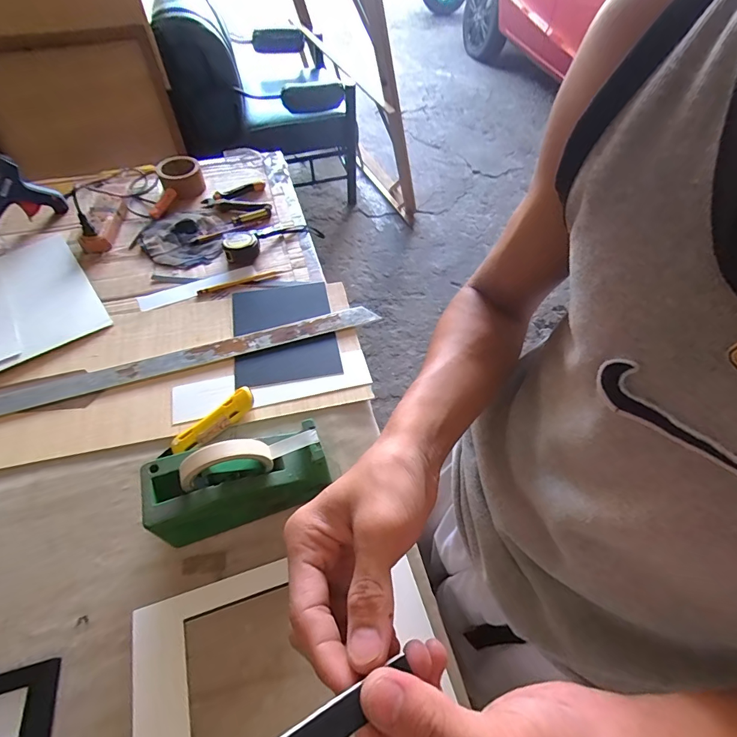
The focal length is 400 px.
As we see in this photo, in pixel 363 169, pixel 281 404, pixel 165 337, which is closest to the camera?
pixel 281 404

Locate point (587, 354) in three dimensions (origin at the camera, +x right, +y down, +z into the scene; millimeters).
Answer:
(123, -8, 221)

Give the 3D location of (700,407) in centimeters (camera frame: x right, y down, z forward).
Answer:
(14.3, 1.7, 17.0)

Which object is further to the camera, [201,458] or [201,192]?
[201,192]

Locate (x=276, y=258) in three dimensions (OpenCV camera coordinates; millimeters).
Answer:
(-184, -219, 791)

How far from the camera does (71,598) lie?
44.3 centimetres

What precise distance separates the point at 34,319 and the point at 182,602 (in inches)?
21.74

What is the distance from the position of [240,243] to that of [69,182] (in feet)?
1.620

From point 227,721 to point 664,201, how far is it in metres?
0.544

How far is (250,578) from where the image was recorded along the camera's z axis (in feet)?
1.507

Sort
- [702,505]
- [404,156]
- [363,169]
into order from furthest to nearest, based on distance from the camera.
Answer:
[363,169] > [404,156] > [702,505]

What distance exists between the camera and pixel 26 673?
0.394 metres

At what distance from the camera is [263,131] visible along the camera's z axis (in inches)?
71.97

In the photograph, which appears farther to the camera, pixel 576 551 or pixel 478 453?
pixel 478 453

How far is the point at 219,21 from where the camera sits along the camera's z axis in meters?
1.663

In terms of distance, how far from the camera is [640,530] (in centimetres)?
21.2

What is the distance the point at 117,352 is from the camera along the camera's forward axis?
637 mm

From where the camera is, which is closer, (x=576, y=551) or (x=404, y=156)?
(x=576, y=551)

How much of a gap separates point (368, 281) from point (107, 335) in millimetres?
1384

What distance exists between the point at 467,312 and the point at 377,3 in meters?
1.625

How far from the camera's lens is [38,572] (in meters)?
0.457

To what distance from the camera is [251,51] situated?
6.432 ft

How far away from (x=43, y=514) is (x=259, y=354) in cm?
34.2
